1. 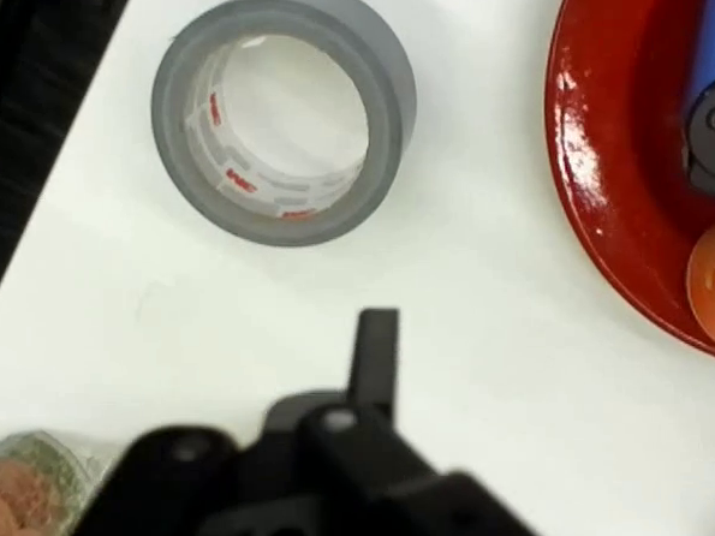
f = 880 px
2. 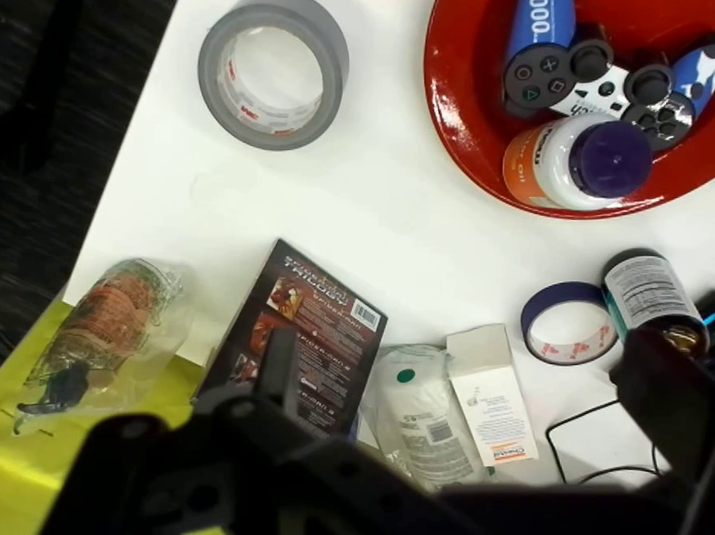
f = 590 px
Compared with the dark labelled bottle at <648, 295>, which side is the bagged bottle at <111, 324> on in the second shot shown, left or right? left
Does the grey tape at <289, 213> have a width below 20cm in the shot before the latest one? Yes.
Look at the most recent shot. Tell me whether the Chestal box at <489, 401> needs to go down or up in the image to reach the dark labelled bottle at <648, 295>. up
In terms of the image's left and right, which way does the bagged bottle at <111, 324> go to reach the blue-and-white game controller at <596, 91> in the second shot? right
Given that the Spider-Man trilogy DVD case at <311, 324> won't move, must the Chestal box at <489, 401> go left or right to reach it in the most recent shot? left
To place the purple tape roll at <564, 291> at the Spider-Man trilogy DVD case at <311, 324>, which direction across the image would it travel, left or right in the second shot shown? left
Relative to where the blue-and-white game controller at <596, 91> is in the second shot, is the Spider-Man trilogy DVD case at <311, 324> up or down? down
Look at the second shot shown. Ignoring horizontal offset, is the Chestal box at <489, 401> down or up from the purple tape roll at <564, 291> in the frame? down
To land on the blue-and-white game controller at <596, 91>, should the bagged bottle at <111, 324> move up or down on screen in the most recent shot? up
